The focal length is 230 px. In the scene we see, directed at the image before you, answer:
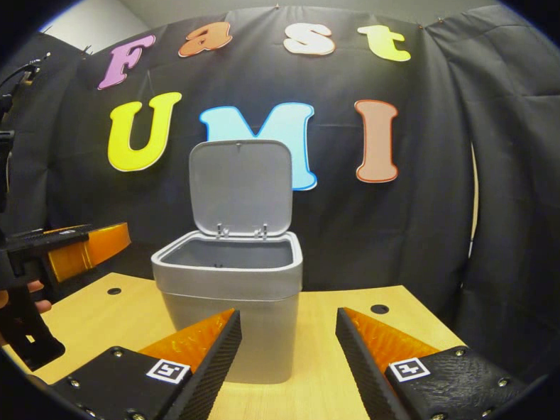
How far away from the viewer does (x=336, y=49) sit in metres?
0.59

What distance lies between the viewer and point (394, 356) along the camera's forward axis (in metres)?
0.07

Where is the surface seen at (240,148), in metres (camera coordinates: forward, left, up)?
(0.385, 0.071, 0.124)

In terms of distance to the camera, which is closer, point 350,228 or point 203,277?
point 203,277

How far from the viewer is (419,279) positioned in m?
0.66

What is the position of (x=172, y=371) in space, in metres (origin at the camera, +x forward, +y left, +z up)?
(0.060, 0.044, -0.072)

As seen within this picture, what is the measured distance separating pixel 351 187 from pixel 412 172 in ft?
0.74

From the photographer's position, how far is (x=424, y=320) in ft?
1.47

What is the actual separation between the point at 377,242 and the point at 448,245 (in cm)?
27.0

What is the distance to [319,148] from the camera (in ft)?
2.03

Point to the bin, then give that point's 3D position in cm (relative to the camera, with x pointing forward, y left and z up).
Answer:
(262, 330), at (24.3, 2.3, -16.9)

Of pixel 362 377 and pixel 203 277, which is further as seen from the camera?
pixel 203 277

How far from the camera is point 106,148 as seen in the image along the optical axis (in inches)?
24.56

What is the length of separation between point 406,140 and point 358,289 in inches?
23.13

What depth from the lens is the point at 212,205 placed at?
0.41 m

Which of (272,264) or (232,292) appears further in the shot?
(272,264)

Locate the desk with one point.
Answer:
(322, 408)

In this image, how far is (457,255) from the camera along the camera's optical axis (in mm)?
594

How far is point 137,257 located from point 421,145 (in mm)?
1085
